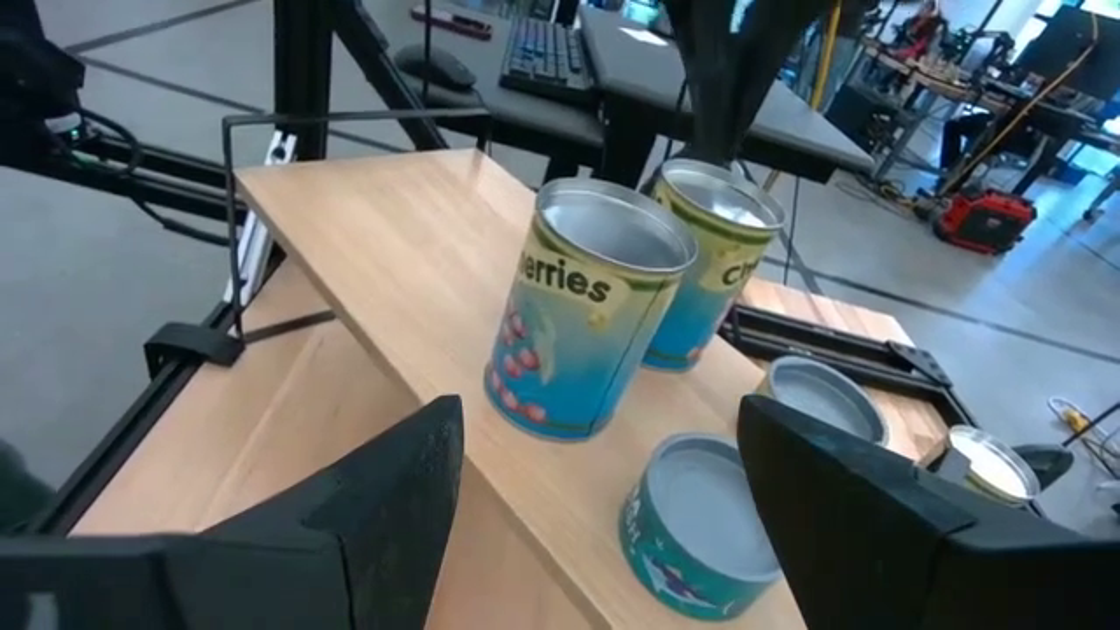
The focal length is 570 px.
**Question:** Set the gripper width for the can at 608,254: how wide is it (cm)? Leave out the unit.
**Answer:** 6.0

